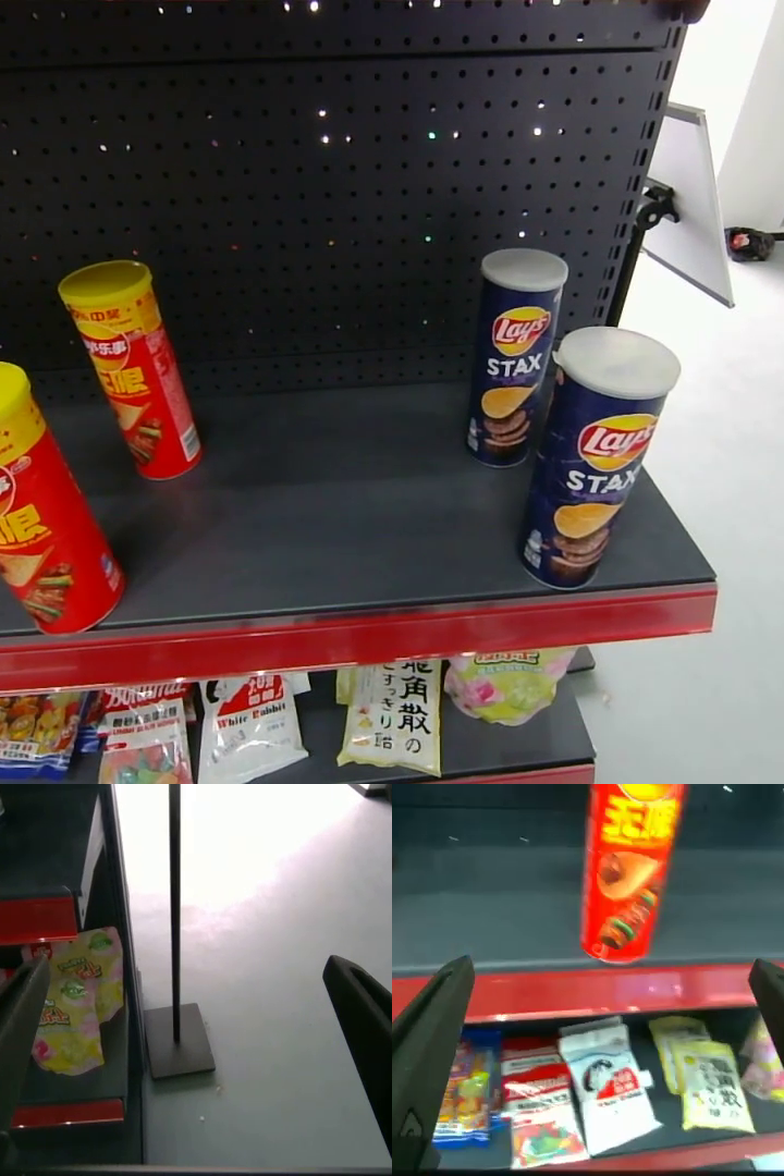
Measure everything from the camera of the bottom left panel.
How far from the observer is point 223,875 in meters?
2.099

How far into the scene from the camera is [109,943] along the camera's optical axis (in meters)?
0.640

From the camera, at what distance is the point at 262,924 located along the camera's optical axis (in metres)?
1.850

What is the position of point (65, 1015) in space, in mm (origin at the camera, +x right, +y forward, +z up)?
(-210, 554, -58)

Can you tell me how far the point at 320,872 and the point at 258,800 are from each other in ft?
3.195

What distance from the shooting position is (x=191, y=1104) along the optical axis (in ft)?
3.928

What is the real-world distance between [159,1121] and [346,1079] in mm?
675

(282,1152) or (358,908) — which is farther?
(358,908)

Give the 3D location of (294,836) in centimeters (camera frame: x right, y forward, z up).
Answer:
(64.1, 242.6, 94.5)

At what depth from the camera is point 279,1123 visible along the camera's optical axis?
1186 millimetres

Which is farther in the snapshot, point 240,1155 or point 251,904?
point 251,904

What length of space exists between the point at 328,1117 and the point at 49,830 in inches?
46.86

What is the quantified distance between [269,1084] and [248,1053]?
0.135 metres

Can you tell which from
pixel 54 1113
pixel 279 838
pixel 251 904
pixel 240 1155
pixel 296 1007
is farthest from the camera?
pixel 279 838

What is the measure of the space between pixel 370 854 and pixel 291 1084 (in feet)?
5.763

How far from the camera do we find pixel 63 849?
363mm

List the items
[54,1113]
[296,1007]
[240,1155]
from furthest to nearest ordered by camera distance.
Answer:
[296,1007] → [240,1155] → [54,1113]

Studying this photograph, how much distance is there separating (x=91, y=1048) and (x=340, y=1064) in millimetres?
1043

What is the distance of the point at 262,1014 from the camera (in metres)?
1.478

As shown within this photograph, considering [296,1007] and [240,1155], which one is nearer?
[240,1155]

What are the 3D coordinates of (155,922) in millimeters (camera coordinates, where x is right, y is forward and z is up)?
(-211, 1794, 288)

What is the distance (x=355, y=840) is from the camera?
2.457 metres

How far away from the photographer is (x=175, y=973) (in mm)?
1057
